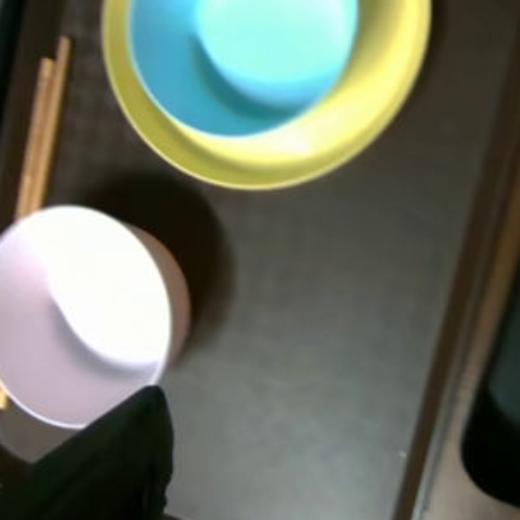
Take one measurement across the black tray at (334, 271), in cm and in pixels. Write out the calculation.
Real size ~ 30.0 cm
Opposite edges: (3, 141), (488, 250)
Size in the image = sqrt((488 - 3)**2 + (250 - 141)**2) = 497 px
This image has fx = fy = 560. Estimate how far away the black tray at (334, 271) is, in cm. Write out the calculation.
Depth = focal length * real size / size in the image = 560 * 30.0 / 497 = 33.8 cm
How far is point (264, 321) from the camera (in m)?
0.33
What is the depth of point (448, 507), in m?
0.31
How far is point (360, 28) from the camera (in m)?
0.31
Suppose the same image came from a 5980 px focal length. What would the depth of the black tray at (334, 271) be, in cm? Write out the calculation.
Depth = focal length * real size / size in the image = 5980 * 30.0 / 497 = 361.0 cm
